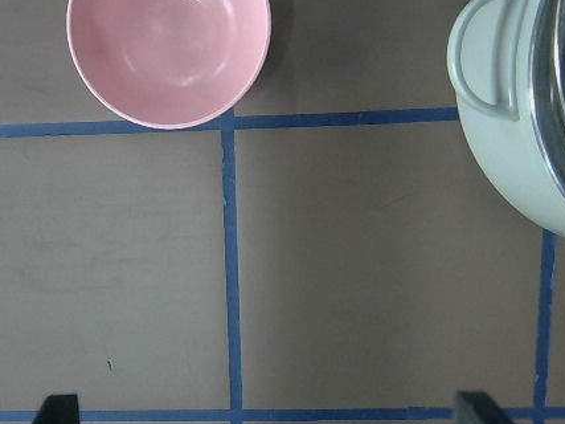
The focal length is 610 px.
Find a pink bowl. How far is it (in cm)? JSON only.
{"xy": [168, 9], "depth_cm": 44.3}
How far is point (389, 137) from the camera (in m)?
0.455
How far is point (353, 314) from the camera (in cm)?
47.8
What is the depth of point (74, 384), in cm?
50.4
